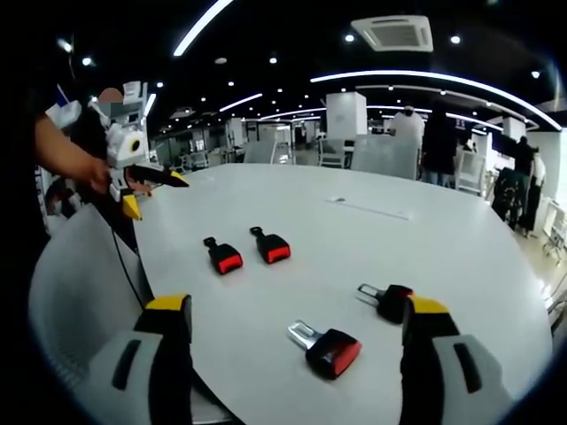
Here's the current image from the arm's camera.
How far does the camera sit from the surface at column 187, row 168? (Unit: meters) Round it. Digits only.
5.11
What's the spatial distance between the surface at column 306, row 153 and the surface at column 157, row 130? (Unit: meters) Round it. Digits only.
5.39
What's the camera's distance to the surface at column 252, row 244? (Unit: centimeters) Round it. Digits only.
41
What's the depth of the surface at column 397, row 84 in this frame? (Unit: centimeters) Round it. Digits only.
355
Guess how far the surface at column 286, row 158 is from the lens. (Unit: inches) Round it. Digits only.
228
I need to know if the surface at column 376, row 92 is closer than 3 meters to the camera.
No.
